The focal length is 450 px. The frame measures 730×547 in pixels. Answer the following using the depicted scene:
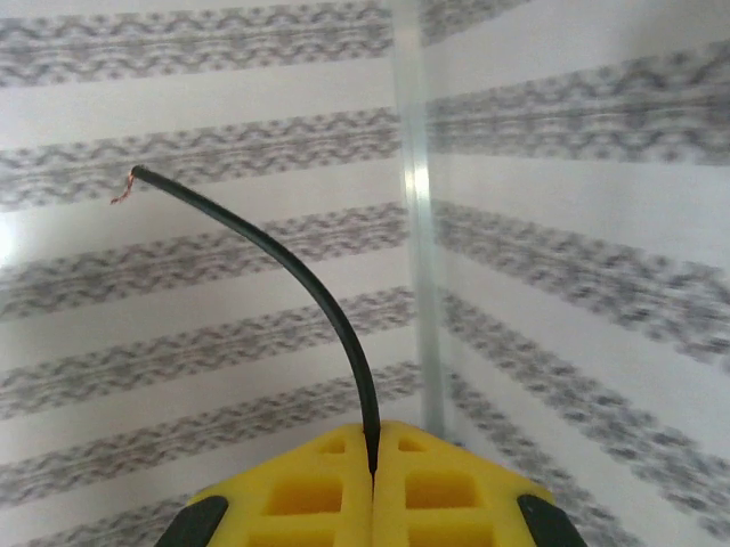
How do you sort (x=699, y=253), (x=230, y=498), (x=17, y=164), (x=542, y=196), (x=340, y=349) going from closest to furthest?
1. (x=230, y=498)
2. (x=699, y=253)
3. (x=542, y=196)
4. (x=17, y=164)
5. (x=340, y=349)

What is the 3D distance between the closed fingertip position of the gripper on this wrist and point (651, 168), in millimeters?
318

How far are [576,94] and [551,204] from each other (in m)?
0.099

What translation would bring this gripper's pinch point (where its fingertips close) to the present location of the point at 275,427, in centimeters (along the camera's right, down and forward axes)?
(-14.5, 20.5, 62.6)

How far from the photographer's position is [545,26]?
0.377 metres

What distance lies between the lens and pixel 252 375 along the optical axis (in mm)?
684

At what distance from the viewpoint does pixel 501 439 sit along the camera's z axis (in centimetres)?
61.1

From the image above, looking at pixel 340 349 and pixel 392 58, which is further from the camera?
pixel 340 349

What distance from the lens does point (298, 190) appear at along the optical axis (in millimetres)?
631

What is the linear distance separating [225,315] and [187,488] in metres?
0.293

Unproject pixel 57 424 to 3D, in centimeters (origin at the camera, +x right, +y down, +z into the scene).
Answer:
(-42.7, 20.3, 61.6)

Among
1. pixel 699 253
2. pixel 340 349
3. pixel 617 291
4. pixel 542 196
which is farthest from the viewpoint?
pixel 340 349

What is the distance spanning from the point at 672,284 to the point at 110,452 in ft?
2.373

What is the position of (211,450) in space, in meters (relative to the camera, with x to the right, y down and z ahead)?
(-0.240, 0.269, 0.696)

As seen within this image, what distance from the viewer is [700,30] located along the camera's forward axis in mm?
263

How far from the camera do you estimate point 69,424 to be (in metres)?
0.621

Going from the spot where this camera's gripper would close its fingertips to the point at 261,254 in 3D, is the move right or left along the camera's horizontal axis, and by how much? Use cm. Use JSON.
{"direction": "left", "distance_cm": 14.8}

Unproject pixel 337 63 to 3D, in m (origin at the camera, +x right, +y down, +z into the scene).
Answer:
(-0.038, -0.288, 0.598)

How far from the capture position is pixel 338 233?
2.177 feet

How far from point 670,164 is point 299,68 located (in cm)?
45.6

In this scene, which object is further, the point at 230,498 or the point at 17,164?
the point at 17,164

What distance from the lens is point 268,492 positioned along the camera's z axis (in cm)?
6.7

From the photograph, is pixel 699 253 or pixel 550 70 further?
pixel 550 70

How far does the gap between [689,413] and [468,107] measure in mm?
372

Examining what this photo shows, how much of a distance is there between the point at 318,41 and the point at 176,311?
0.413 m

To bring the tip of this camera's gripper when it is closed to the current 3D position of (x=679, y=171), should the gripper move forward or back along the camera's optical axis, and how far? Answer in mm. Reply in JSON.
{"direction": "forward", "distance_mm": 201}

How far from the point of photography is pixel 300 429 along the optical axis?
734 millimetres
